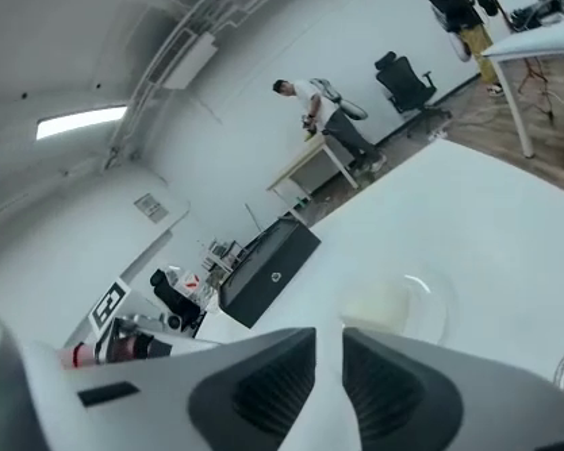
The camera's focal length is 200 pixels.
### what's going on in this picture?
a gripper is held over a white table with a dish and a black box on it, while a person in a white t-shirt stands at another table in the back of a tilted view of a workshop-like room.

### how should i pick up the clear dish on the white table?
grip it gently by the rim and keep it level so whatever's on it doesn't slide off.

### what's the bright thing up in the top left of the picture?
it's a long, lit-up rectangle overhead, either a light or a skylight.

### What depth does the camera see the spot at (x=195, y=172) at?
3.68 meters.

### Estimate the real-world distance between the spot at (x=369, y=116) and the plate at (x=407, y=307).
3.23 meters.

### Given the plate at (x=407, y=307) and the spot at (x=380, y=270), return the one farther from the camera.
The spot at (x=380, y=270).

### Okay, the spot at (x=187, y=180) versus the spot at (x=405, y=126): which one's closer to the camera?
The spot at (x=405, y=126).

